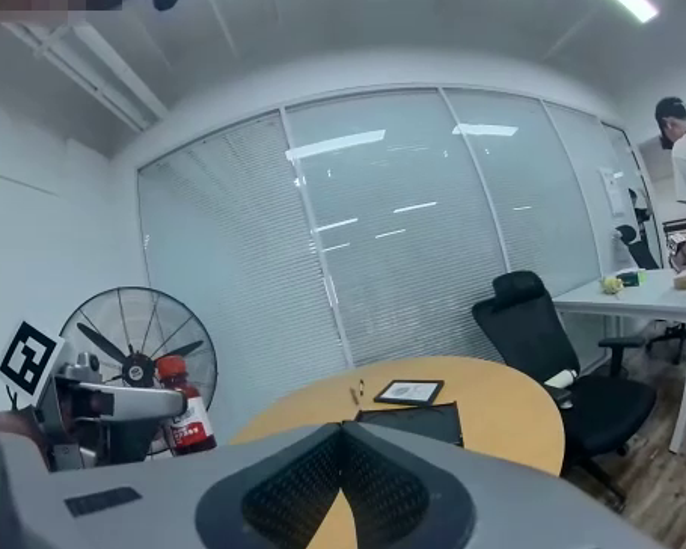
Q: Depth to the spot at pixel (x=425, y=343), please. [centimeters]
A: 120
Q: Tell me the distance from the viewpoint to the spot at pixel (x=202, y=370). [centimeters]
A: 96
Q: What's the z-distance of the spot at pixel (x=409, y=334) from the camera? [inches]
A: 47
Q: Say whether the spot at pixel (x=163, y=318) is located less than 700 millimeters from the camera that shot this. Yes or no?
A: No.
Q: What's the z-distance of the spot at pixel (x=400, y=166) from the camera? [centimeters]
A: 130
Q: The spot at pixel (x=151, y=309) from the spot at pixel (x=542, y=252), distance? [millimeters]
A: 2284
